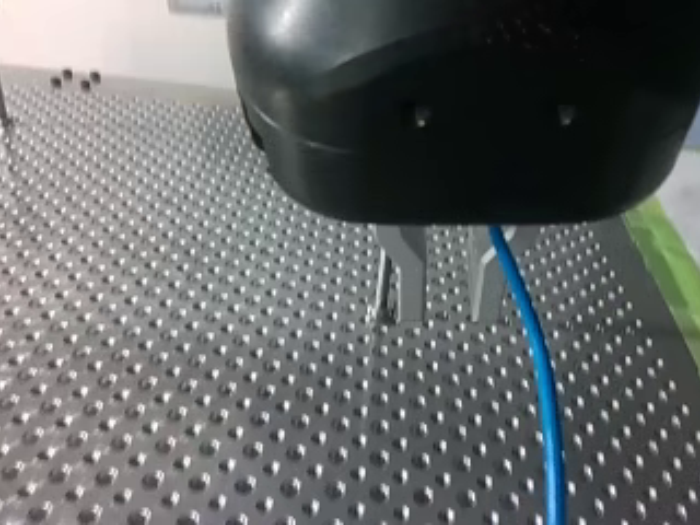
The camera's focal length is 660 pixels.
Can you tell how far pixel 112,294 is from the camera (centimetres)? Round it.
41 cm

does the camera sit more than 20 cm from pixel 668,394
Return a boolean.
True

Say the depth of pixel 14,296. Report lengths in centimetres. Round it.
41 cm

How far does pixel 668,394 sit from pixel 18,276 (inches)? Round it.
15 in

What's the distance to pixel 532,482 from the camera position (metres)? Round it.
0.31 m

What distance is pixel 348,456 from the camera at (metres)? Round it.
0.32 m

